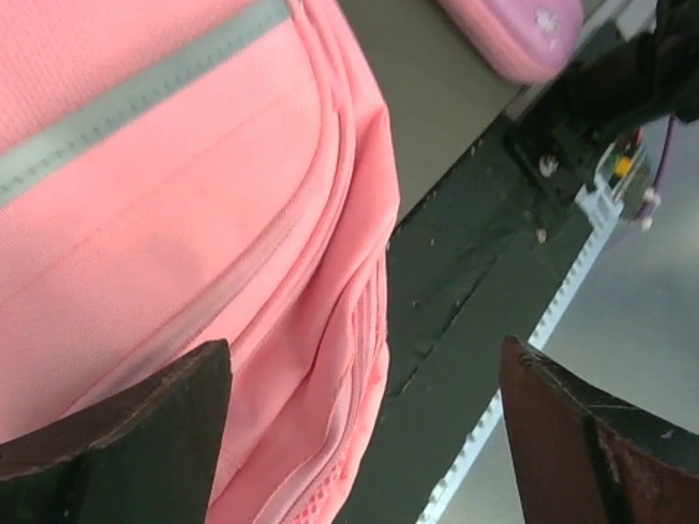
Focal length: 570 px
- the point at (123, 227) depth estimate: 15.2 centimeters
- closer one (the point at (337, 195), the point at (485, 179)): The point at (337, 195)
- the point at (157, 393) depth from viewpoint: 10.5 centimeters
